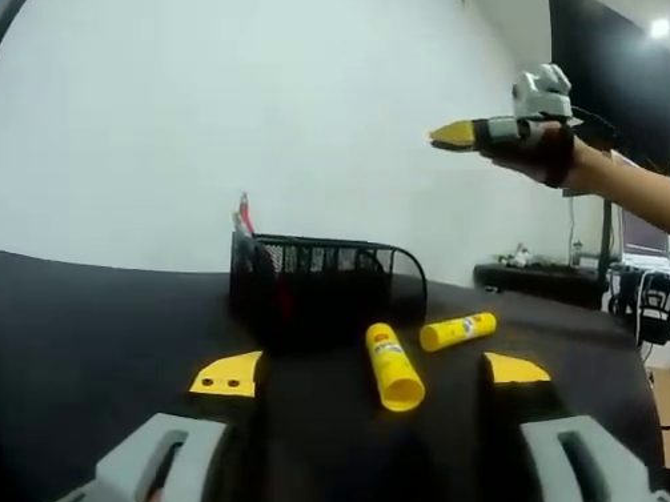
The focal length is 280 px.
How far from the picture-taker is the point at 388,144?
0.827m

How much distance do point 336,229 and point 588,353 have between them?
2.100ft

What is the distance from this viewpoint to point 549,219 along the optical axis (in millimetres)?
1906

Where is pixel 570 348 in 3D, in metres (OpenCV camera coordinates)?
(0.286, 0.131, 0.244)

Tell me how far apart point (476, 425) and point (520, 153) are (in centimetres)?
29.3

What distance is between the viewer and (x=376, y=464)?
0.118 m

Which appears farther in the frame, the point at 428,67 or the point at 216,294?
the point at 428,67

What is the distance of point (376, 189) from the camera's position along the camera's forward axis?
2.702ft

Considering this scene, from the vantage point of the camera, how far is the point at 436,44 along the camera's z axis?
0.918 m

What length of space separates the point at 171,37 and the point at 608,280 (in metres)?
1.472

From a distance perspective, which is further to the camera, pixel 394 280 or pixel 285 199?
pixel 394 280

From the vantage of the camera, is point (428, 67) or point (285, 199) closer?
point (285, 199)

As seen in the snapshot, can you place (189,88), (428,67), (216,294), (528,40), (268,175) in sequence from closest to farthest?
(216,294) < (189,88) < (268,175) < (428,67) < (528,40)

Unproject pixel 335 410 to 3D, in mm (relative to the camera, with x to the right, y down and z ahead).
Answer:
(-3, 108, 169)

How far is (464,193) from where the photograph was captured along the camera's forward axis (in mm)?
1129

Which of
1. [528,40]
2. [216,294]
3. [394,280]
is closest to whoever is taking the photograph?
[216,294]

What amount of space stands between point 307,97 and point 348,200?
299 millimetres

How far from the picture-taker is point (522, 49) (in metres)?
1.484

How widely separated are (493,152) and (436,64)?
0.948 m

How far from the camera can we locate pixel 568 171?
0.245 meters

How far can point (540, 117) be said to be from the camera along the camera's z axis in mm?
231

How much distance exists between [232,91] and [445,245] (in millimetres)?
945

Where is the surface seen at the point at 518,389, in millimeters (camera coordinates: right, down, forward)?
(63, 52, 76)
